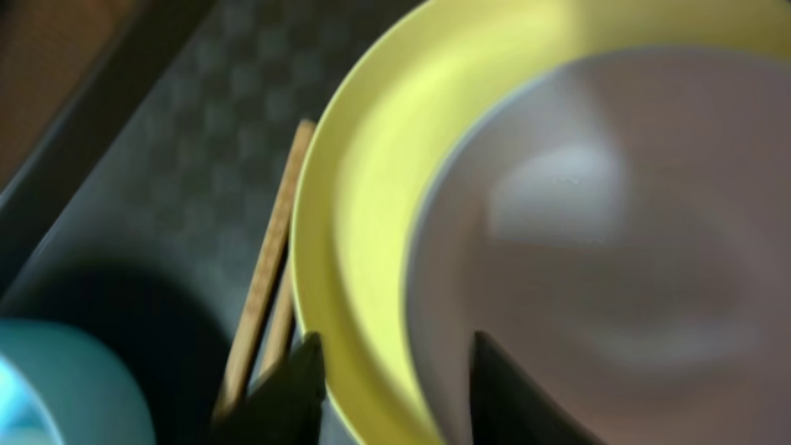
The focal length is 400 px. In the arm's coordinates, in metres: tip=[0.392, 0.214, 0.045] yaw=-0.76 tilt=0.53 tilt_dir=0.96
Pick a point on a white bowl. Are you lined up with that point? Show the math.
White bowl: at (602, 241)
Going straight down, the gripper lands at: (403, 333)
Gap right in the picture ≈ 0.069 m
Gap up in the picture ≈ 0.032 m
Picture right, in the arm's axes = (cos(yaw), sin(yaw)) = (cos(-0.76), sin(-0.76)) = (0.725, -0.689)
Picture up, in the arm's axes = (-sin(yaw), cos(yaw)) = (0.689, 0.725)
Move = gap right · picture right + gap up · picture up = 0.069 · (0.725, -0.689) + 0.032 · (0.689, 0.725) = (0.072, -0.024) m
Goal = tip + move = (0.392, 0.214) + (0.072, -0.024) = (0.464, 0.190) m
Length of the move = √(0.072² + (-0.024)²) = 0.076 m
Lined up (within 0.02 m)? 0.076 ≥ 0.02, so no
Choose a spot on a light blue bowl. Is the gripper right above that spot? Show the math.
Light blue bowl: at (69, 391)
Going straight down, the gripper lands at: (403, 333)
Gap right in the picture ≈ -0.099 m
Gap up in the picture ≈ -0.016 m
Picture right, in the arm's axes = (cos(yaw), sin(yaw)) = (cos(-0.76), sin(-0.76)) = (0.725, -0.689)
Picture up, in the arm's axes = (-sin(yaw), cos(yaw)) = (0.689, 0.725)
Move = gap right · picture right + gap up · picture up = -0.099 · (0.725, -0.689) + (-0.016) · (0.689, 0.725) = (-0.083, 0.057) m
Goal = tip + move = (0.392, 0.214) + (-0.083, 0.057) = (0.309, 0.271) m
Length of the move = √((-0.083)² + 0.057²) = 0.101 m
Lined up (within 0.02 m)? 0.101 ≥ 0.02, so no
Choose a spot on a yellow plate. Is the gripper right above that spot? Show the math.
Yellow plate: at (467, 47)
Going straight down, the gripper lands at: (403, 333)
Gap right in the picture ≈ 0.023 m
Gap up in the picture ≈ 0.096 m
Picture right, in the arm's axes = (cos(yaw), sin(yaw)) = (cos(-0.76), sin(-0.76)) = (0.725, -0.689)
Picture up, in the arm's axes = (-sin(yaw), cos(yaw)) = (0.689, 0.725)
Move = gap right · picture right + gap up · picture up = 0.023 · (0.725, -0.689) + 0.096 · (0.689, 0.725) = (0.083, 0.054) m
Goal = tip + move = (0.392, 0.214) + (0.083, 0.054) = (0.475, 0.268) m
Length of the move = √(0.083² + 0.054²) = 0.099 m
Lined up (within 0.02 m)? 0.099 ≥ 0.02, so no
